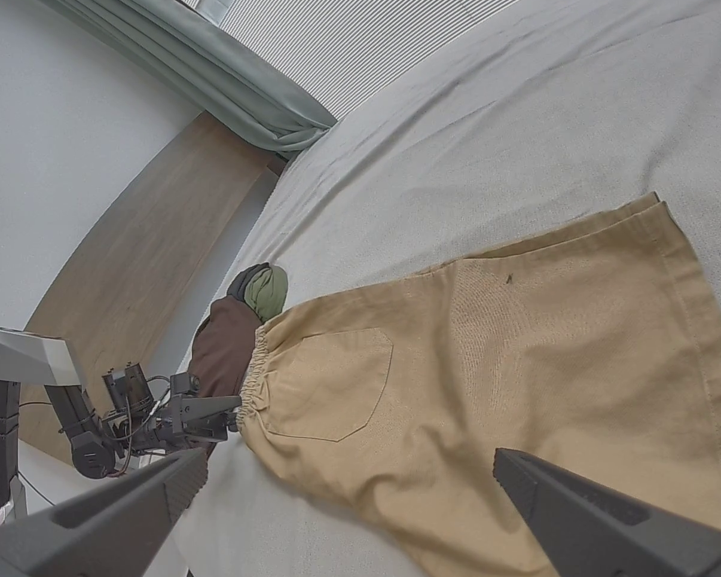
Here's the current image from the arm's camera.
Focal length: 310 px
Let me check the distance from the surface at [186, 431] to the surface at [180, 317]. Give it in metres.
approx. 0.764 metres

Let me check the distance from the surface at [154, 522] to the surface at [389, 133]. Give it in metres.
approx. 0.735 metres

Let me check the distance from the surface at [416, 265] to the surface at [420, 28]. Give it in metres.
approx. 1.124 metres

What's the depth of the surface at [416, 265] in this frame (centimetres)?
approx. 34.9 centimetres

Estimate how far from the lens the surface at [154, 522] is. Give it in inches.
approx. 2.2 inches

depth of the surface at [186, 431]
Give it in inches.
approx. 12.2 inches

